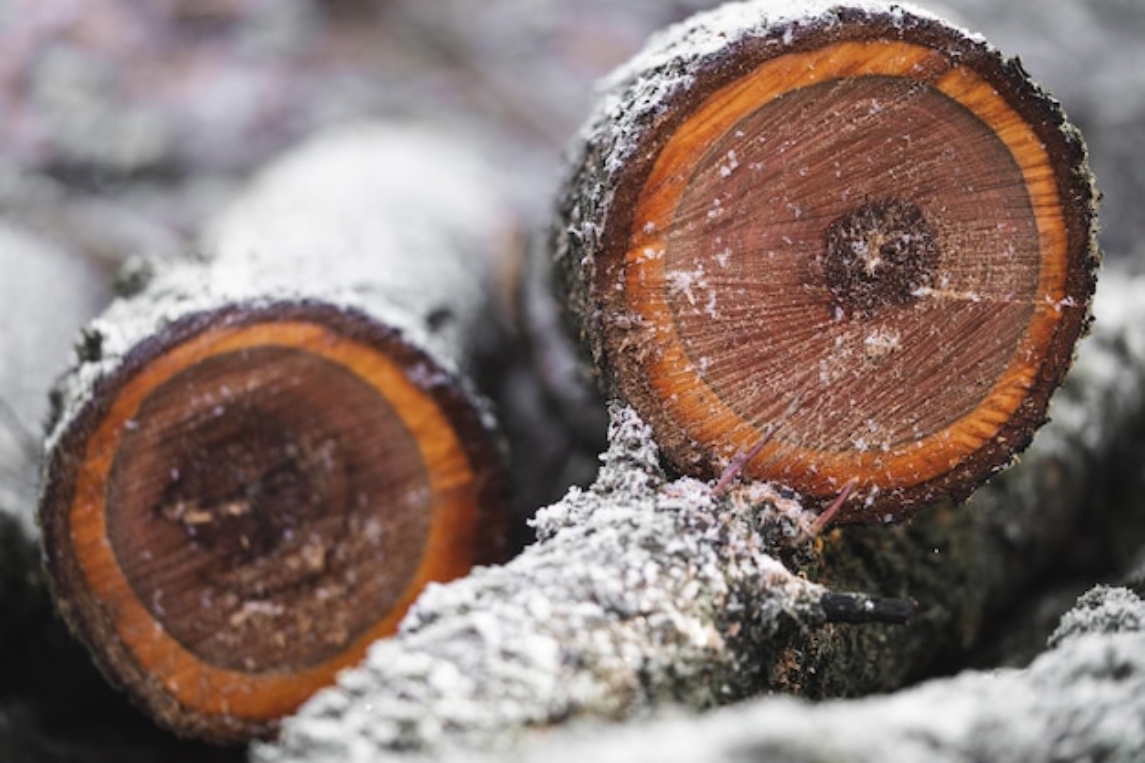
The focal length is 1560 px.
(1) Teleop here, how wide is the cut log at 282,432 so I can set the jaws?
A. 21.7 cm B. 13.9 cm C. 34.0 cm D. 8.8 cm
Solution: B
